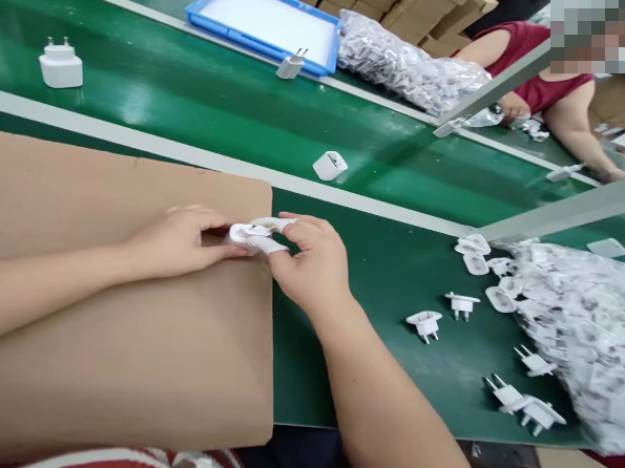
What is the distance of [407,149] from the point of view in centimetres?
73.4

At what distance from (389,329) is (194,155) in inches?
15.51

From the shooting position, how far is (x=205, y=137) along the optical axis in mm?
495

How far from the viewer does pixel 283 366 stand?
36.6cm

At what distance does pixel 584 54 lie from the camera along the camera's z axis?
201.1 cm

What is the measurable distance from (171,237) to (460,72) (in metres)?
0.91

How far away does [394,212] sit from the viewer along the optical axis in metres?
0.57

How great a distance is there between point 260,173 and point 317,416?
38.2cm

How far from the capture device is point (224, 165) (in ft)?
1.45

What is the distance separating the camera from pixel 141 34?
507 millimetres

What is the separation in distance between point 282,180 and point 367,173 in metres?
0.21

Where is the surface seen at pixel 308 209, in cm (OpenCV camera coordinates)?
(-0.7, -4.9, 48.5)

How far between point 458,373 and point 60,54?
0.73 metres

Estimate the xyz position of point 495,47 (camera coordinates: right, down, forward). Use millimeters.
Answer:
(567, -782, 1053)

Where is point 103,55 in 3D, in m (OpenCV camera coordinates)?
(-0.348, -0.399, 0.464)

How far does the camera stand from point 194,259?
1.012ft

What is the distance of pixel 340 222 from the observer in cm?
50.9
